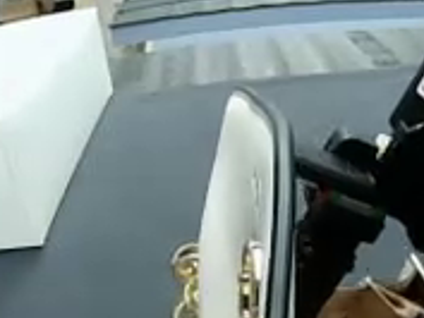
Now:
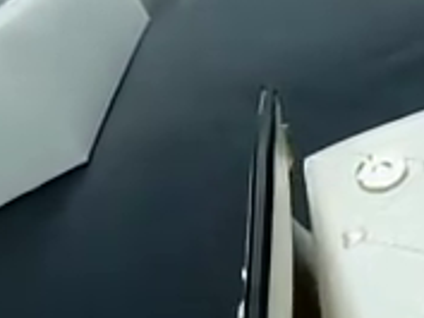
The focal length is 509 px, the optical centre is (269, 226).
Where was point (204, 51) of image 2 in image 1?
[159, 159]
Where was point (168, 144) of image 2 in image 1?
[118, 255]
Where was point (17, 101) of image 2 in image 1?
out of view
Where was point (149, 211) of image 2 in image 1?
out of view
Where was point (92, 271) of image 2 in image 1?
out of view
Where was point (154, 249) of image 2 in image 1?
out of view
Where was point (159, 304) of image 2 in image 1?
out of view
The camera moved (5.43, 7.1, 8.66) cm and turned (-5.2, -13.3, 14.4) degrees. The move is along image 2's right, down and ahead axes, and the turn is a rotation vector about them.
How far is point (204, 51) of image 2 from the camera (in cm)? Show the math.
In image 1: (159, 159)
Lens distortion: too large to triangulate
Depth ~ 52.2 cm
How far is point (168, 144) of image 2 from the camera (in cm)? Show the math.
In image 1: (118, 255)
Lens distortion: too large to triangulate
Depth ~ 39.8 cm
